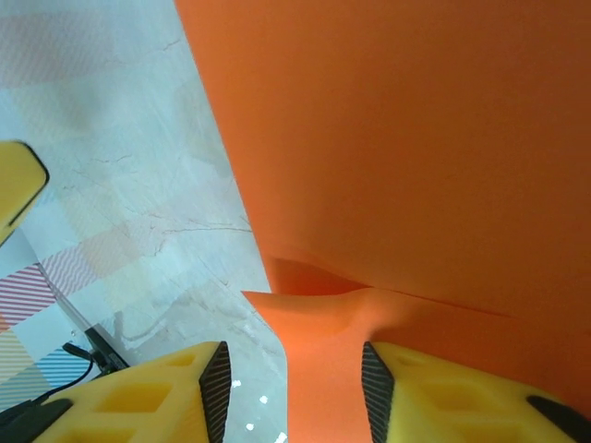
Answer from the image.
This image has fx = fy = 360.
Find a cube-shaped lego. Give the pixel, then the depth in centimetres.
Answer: cube-shaped lego not found
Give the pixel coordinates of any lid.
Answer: not found
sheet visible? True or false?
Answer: true
